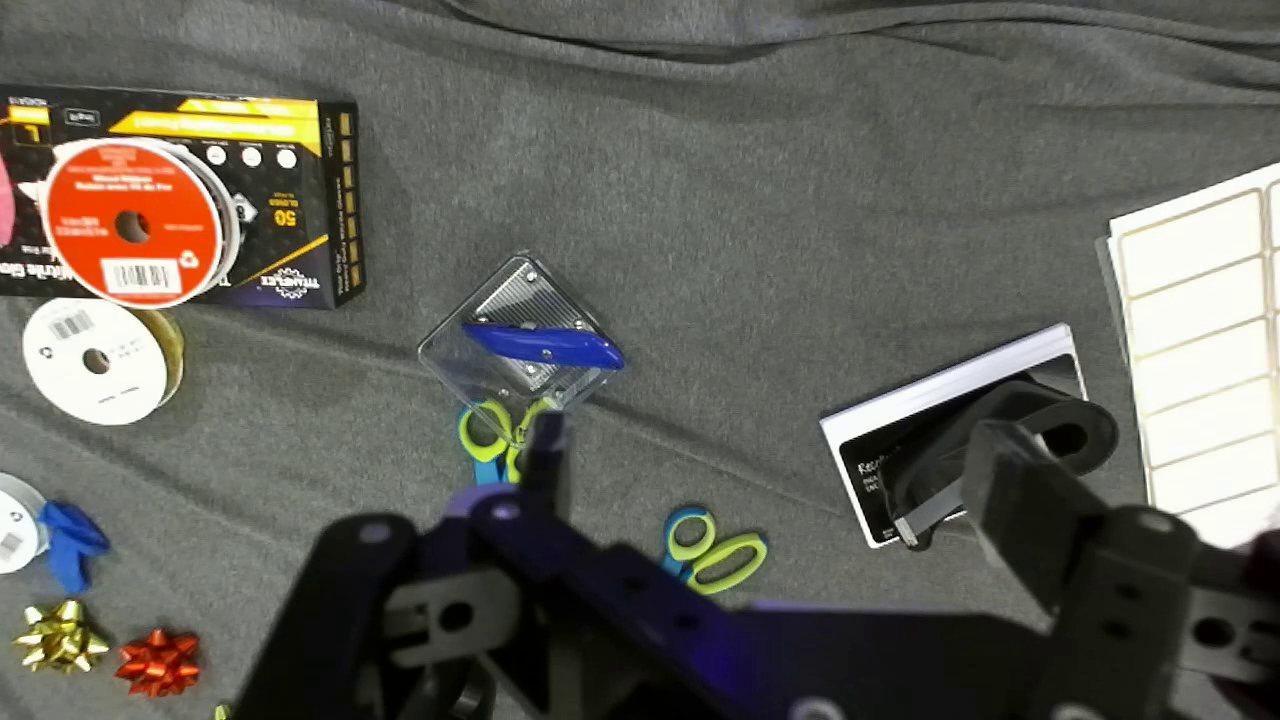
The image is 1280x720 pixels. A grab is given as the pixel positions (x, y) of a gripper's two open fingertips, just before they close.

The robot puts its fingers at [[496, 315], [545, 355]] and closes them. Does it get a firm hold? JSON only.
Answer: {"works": false, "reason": "finger_hits_object"}

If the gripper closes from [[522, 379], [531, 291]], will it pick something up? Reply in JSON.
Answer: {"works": true}

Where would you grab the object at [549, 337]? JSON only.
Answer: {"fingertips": [[541, 366], [544, 308]]}

